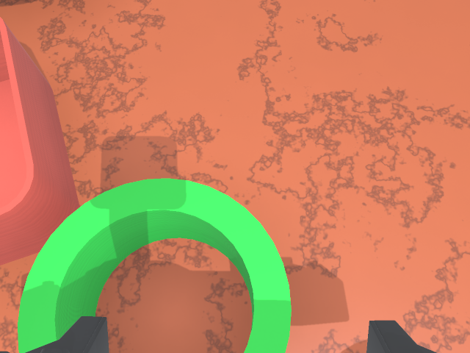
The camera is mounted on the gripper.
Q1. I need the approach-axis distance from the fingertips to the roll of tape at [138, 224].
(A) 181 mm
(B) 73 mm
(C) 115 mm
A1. B

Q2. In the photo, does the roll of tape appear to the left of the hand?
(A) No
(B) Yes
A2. B

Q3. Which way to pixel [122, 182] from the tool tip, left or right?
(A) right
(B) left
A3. B

